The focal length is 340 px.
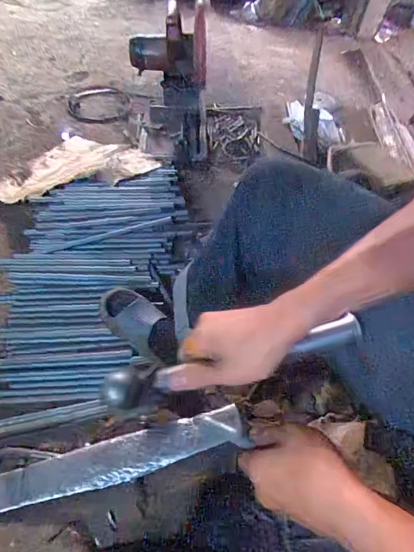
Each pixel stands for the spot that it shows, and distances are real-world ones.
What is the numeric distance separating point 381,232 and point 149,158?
1021 mm

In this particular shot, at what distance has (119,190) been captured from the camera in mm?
1022

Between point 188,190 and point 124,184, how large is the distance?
0.731ft

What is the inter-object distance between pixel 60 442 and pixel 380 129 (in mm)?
1656

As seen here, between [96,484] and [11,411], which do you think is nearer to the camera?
[96,484]

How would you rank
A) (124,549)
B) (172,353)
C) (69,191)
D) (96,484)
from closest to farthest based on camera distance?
(96,484), (124,549), (172,353), (69,191)

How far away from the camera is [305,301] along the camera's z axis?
31.1 cm

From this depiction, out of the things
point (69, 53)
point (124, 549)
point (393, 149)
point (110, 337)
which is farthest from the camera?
point (69, 53)

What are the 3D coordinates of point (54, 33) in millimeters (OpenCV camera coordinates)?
(-897, -1422, 2022)

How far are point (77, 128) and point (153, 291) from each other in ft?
3.270

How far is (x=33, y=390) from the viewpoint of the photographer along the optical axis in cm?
75.3

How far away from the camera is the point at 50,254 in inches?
34.79

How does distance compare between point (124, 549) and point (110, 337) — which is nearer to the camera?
point (124, 549)

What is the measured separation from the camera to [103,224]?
934 mm

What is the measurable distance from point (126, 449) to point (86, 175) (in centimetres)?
92.5

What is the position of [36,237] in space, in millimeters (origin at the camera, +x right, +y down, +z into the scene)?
(-454, -102, 918)

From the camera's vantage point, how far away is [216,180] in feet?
4.086

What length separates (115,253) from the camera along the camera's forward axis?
89.2 cm

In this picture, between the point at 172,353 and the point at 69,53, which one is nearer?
the point at 172,353

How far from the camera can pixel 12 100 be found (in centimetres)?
160.1

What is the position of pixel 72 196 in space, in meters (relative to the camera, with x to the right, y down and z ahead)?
(-0.386, -0.229, 0.990)

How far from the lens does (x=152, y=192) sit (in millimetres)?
1020

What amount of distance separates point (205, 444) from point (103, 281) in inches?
22.02
